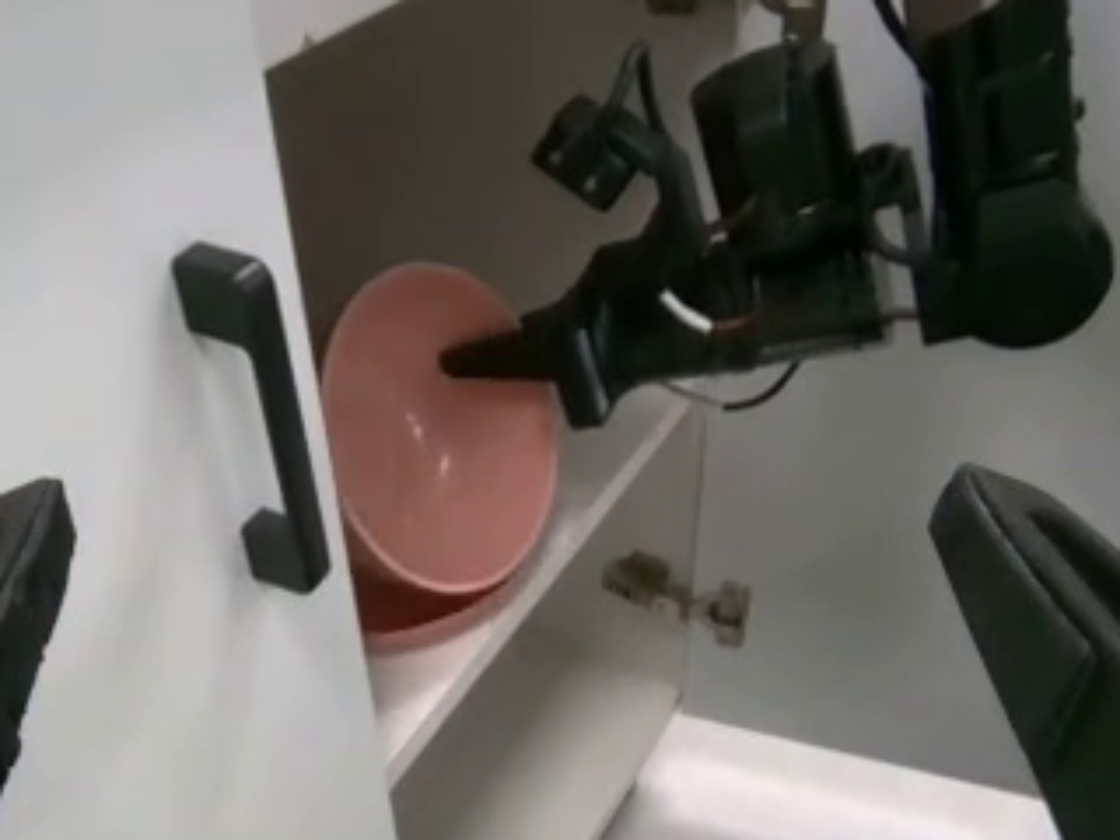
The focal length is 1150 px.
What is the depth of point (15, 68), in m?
0.219
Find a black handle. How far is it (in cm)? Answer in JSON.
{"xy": [229, 288], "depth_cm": 26.7}
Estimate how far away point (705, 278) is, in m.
0.456
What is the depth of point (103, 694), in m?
0.291
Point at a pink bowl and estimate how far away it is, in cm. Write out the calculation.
Location: (446, 442)
Endpoints: (417, 263), (469, 592)
Apparent size = sqrt((469 - 417)^2 + (592 - 263)^2) = 333 px
Real size ≈ 15.1 cm
Depth = focal length * real size / apparent size = 1150 * 15.1 / 333 = 52.1 cm
